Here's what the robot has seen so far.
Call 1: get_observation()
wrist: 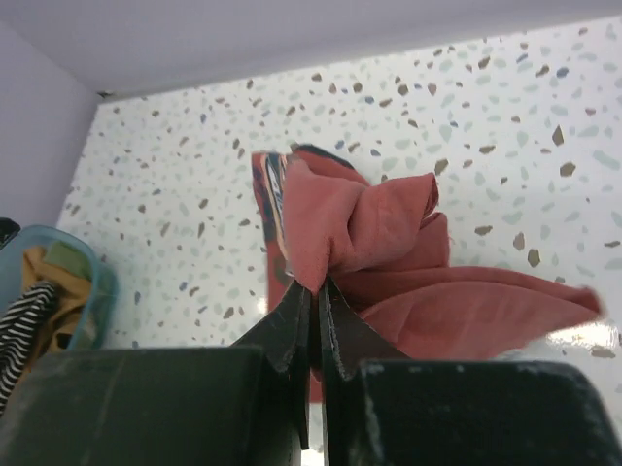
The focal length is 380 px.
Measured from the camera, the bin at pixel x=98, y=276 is 57 centimeters away.
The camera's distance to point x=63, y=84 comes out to 78 centimeters.
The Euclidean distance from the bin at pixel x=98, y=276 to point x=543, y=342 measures 59 centimeters.
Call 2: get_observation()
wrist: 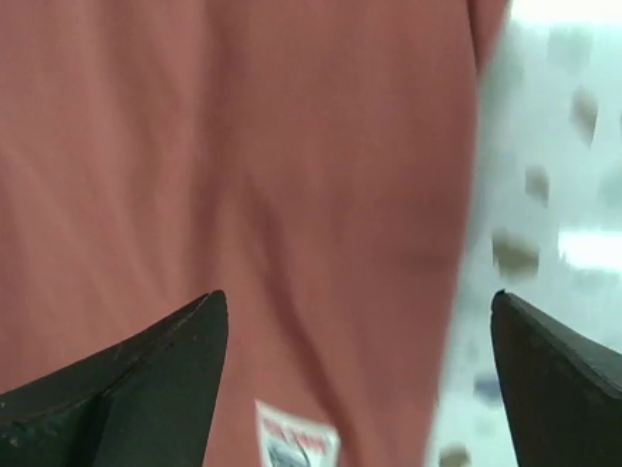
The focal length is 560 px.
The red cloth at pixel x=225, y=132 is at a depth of 23 centimeters.
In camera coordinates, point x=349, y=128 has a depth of 21 centimeters.
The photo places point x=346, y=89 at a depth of 21 centimeters.
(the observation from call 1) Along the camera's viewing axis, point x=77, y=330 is 53 centimeters out.
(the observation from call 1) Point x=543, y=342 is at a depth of 39 centimeters.
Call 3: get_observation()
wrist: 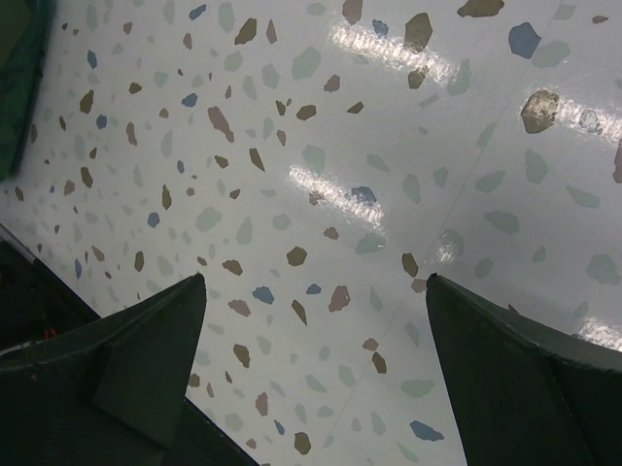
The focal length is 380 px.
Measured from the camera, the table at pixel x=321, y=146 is 23 centimeters away.
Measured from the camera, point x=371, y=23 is 20 centimeters away.
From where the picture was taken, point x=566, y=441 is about 7 centimeters away.
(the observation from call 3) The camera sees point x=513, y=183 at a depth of 18 centimeters.
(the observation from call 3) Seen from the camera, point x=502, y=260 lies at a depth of 19 centimeters.
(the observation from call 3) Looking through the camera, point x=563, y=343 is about 8 centimeters away.
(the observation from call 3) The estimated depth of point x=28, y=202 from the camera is 41 centimeters.
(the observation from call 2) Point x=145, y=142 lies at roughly 24 centimeters from the camera.
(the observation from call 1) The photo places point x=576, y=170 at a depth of 43 centimeters.
